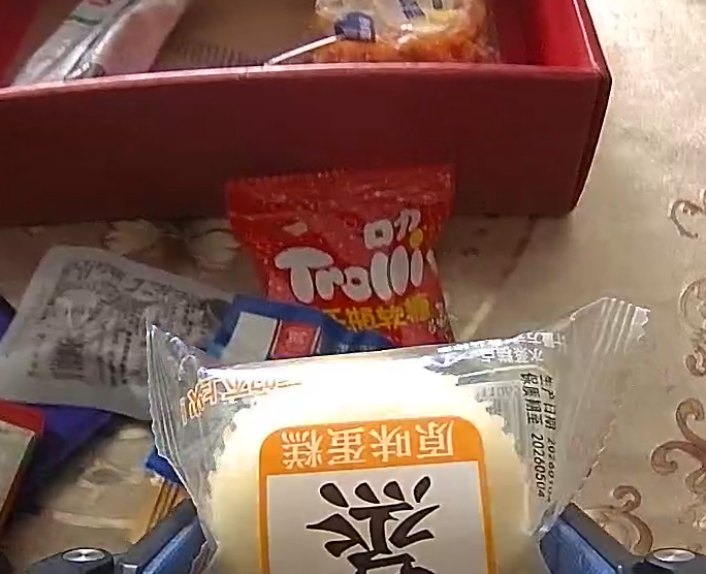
### Which has the larger depth value, the point at (275, 183) or the point at (40, 529)?
The point at (275, 183)

### the depth at the point at (282, 191), in cm?
25.8 cm

### At what distance from the camera does the point at (6, 377) appear, in cm?
23.5 cm

### Could you check if the point at (123, 516) is closer to the camera than 47 cm? Reply YES or NO.
YES

### How long would a straight line from the point at (181, 417) to the point at (282, 191) be, in cm?
14.6 cm

### distance from camera to the point at (560, 134), in cm?
24.5 cm

